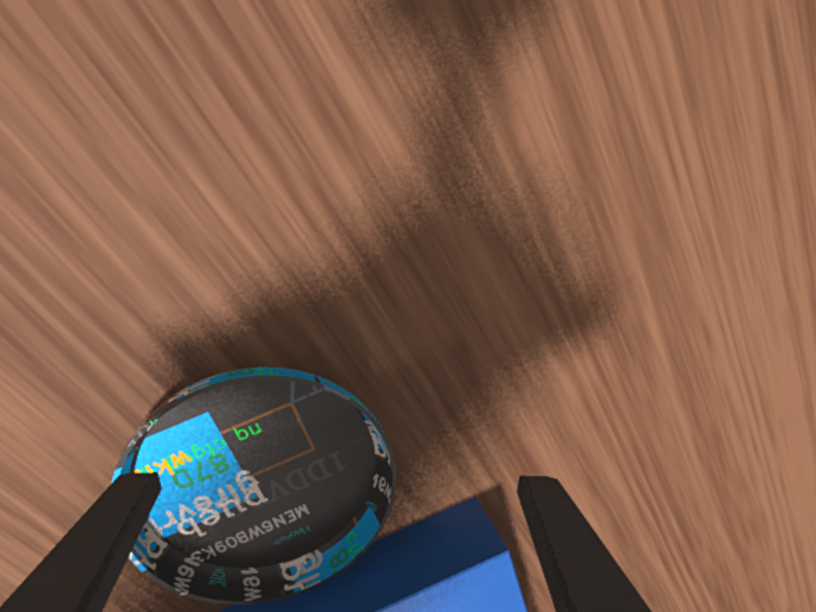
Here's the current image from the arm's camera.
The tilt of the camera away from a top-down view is 26 deg.
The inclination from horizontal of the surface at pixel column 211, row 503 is 0 deg.
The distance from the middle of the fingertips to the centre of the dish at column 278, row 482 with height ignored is 3.1 cm.
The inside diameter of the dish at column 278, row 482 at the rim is 7.4 cm.
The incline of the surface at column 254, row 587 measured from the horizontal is 79 deg.
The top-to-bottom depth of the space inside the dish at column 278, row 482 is 1.0 cm.
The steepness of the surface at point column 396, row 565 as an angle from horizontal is 90 deg.
